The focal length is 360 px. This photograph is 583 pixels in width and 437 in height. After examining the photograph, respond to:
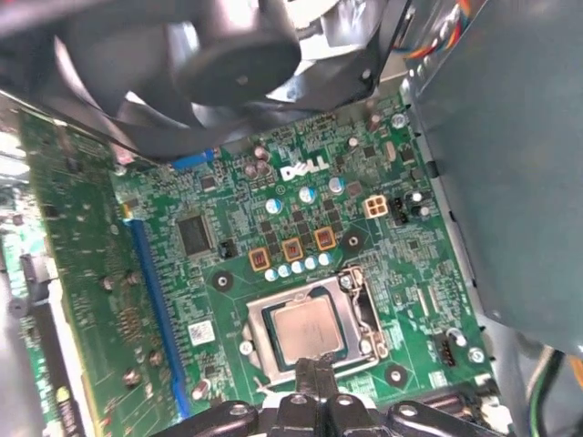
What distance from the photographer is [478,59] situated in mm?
136

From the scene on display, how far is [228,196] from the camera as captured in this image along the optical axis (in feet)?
0.66

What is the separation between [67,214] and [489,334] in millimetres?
219

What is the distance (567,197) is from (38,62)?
15.3 cm

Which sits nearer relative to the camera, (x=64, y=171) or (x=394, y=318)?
(x=64, y=171)

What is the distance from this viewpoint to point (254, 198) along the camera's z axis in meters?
0.20

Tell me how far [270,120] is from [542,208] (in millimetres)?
107

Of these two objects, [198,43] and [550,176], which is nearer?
[198,43]

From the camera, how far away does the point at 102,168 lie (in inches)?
7.24

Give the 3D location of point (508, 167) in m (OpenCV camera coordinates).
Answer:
(0.085, -0.022, 0.139)

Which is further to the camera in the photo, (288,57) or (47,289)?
(47,289)

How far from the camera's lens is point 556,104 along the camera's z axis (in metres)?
0.10

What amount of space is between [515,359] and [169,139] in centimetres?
21.1

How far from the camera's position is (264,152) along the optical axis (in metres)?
0.19

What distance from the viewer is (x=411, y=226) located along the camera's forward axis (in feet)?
0.64

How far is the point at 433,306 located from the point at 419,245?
0.03 meters

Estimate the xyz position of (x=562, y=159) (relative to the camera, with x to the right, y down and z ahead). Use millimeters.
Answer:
(83, -20, 109)

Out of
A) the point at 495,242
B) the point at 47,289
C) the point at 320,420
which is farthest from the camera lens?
the point at 495,242

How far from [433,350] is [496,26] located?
0.502 ft

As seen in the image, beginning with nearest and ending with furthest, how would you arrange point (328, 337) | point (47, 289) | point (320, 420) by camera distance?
point (320, 420) < point (47, 289) < point (328, 337)

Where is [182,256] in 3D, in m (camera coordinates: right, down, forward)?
(-0.060, 0.018, 0.202)

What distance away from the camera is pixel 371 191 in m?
0.20

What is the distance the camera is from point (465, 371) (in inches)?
7.49
